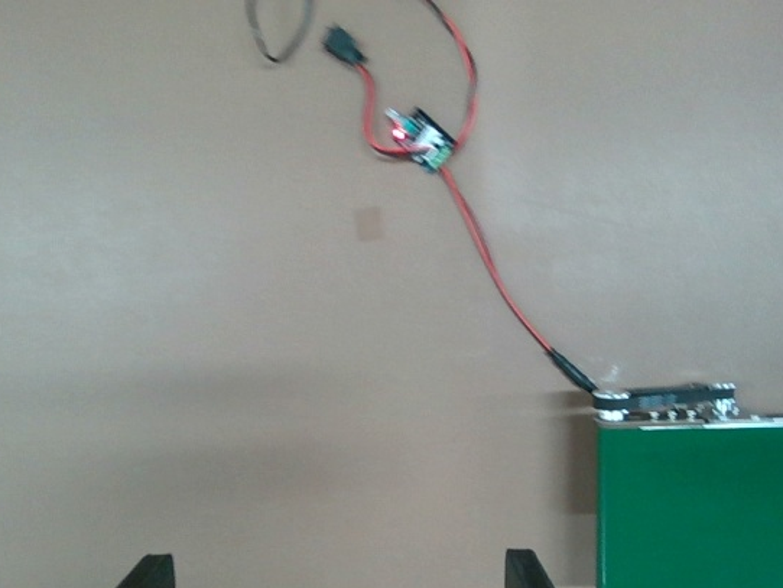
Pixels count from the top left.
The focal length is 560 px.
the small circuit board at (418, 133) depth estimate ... 0.490 m
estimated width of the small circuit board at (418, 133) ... 0.033 m
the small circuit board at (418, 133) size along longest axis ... 0.068 m
